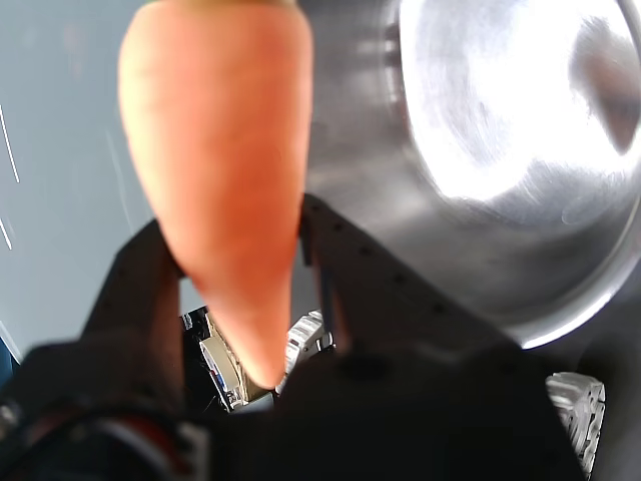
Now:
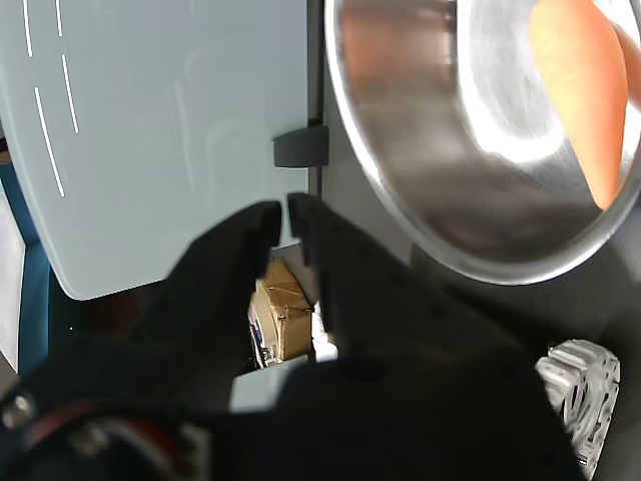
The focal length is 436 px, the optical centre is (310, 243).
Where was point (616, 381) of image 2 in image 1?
[601, 400]
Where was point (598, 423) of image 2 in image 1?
[587, 440]
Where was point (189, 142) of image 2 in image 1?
[123, 199]
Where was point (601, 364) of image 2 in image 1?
[587, 394]
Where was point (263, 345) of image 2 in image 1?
[226, 389]
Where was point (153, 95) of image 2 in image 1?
[81, 153]
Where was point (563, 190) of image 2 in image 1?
[530, 222]
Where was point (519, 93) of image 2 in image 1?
[474, 121]
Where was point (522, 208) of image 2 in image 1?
[488, 248]
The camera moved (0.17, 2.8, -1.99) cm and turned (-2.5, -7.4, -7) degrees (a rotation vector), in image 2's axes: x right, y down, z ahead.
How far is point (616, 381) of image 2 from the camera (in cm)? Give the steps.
In image 1: (601, 400)
Lens distortion: too large to triangulate
Depth ≈ 21.1 cm
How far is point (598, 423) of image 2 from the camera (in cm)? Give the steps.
In image 1: (587, 440)
Lens distortion: too large to triangulate
Depth ≈ 22.1 cm
